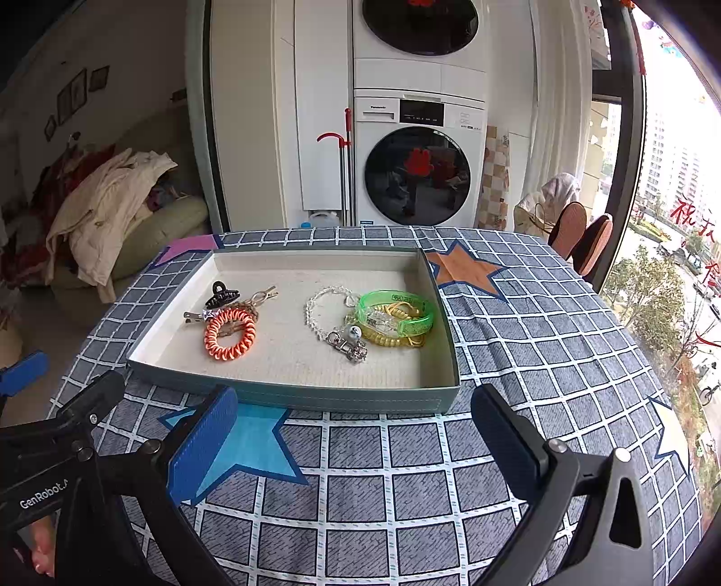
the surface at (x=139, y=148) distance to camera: 959 mm
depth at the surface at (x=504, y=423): 70 mm
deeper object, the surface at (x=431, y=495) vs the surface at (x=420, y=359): the surface at (x=420, y=359)
